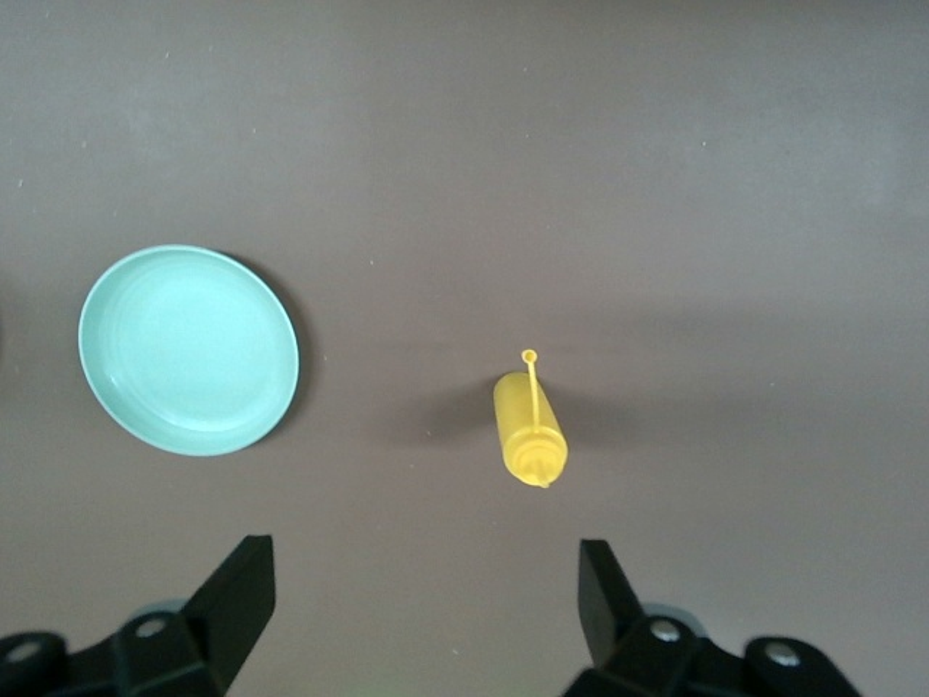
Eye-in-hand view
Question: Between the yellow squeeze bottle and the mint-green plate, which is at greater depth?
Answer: the mint-green plate

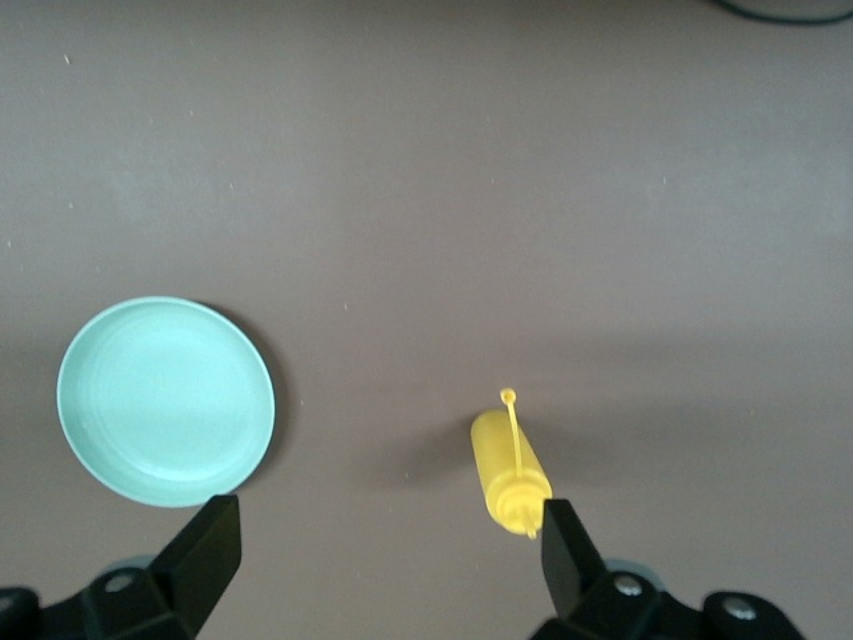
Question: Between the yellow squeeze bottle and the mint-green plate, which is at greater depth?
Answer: the mint-green plate

